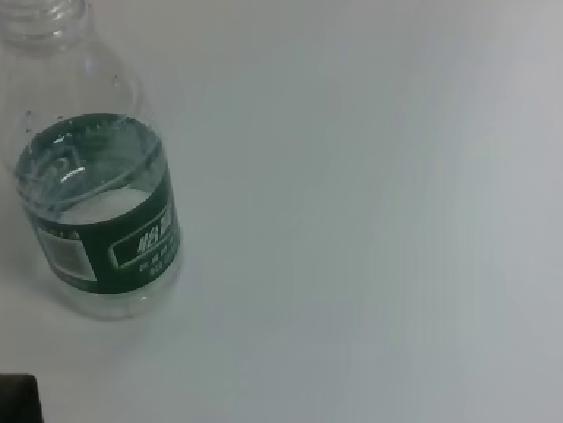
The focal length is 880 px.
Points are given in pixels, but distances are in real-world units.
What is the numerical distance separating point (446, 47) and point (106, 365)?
0.258 m

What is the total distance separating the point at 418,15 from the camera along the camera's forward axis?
1.678 ft

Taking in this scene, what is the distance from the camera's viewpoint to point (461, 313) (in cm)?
38.6

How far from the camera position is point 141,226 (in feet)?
1.148

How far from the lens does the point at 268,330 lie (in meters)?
0.384

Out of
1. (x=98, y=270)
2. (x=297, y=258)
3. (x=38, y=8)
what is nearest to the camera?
(x=38, y=8)

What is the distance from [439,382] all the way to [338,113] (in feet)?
0.532

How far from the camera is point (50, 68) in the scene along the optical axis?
29.9 cm

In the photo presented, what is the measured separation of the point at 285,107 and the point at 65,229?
0.166 m

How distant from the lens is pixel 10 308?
0.395 m

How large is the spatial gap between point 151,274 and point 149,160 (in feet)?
0.191

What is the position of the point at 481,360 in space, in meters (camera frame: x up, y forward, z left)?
(-0.063, 0.371, -0.085)

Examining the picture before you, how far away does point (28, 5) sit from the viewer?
282 mm

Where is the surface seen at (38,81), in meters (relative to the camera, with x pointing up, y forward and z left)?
(0.044, 0.302, 0.082)

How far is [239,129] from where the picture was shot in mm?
460

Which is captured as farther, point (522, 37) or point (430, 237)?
point (522, 37)

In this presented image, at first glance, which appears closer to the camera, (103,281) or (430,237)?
(103,281)

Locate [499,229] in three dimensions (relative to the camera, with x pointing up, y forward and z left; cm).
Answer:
(-0.8, 41.4, -10.3)

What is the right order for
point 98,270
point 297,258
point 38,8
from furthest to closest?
point 297,258 > point 98,270 > point 38,8

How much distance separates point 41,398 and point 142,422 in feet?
0.145

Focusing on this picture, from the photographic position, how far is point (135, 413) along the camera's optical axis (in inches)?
14.24

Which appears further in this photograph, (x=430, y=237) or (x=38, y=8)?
(x=430, y=237)
